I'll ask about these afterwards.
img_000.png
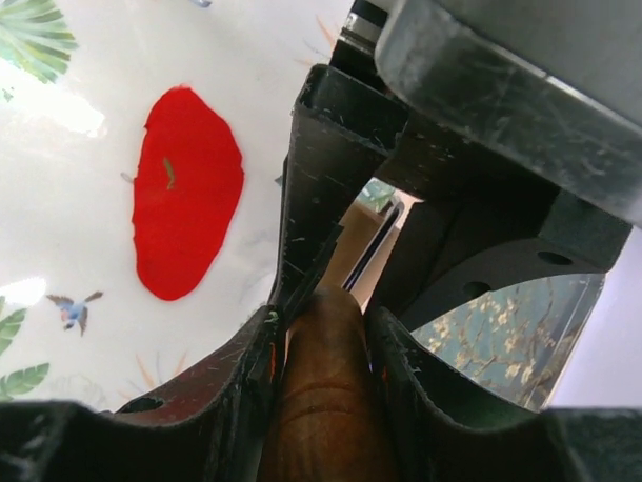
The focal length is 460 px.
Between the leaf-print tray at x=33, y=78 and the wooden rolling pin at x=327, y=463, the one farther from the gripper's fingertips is the leaf-print tray.
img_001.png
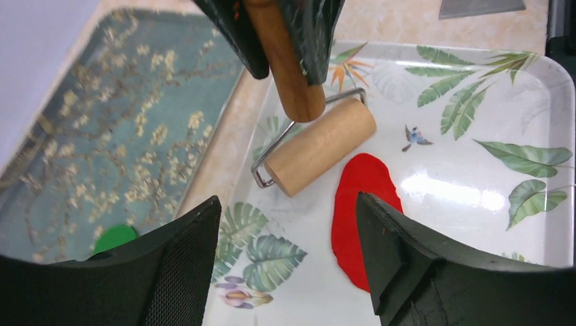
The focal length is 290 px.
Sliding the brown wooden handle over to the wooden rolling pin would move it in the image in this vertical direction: down.
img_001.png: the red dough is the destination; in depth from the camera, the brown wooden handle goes farther
